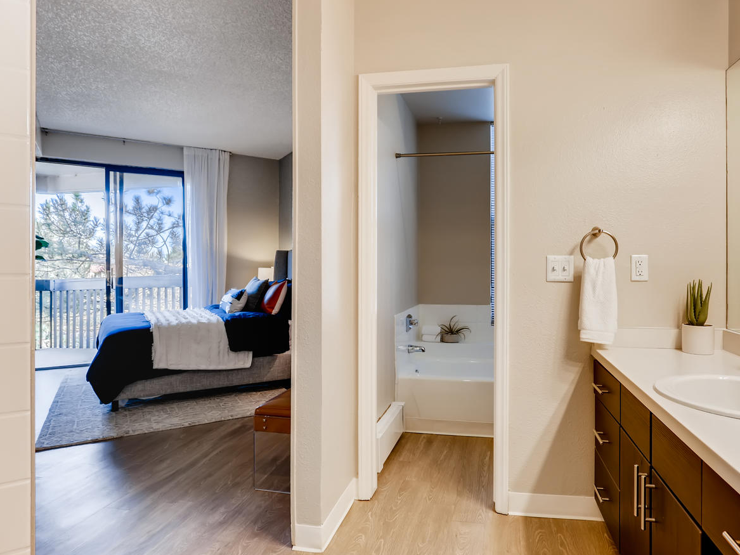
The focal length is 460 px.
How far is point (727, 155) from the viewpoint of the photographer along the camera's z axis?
186cm

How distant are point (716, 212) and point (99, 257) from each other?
20.7 ft

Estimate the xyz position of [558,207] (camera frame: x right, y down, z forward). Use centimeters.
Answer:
(86, -32, 204)

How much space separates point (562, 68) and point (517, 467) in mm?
1860

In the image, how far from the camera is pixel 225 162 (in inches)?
260

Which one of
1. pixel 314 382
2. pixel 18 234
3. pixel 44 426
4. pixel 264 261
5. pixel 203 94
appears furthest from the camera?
pixel 264 261

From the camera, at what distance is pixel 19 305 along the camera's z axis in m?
1.07

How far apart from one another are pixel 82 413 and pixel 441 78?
3621mm

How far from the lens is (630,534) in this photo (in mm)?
1443

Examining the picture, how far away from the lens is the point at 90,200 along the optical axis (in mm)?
5908

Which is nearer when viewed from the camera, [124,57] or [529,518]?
[529,518]

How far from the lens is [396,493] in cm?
235

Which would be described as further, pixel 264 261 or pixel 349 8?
pixel 264 261

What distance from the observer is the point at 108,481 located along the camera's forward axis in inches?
103

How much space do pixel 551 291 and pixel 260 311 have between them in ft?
10.4

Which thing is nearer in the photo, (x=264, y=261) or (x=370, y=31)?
(x=370, y=31)

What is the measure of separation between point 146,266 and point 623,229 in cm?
586

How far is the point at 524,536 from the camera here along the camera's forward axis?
6.34ft

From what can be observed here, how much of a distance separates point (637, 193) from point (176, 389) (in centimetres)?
372

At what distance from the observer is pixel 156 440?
3204 millimetres

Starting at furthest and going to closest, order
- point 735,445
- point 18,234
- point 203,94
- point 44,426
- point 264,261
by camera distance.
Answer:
point 264,261 → point 203,94 → point 44,426 → point 18,234 → point 735,445

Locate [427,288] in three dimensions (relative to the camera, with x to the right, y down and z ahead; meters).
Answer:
(0.55, 0.11, 4.35)

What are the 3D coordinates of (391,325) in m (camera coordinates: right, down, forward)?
(0.16, 0.33, 3.21)
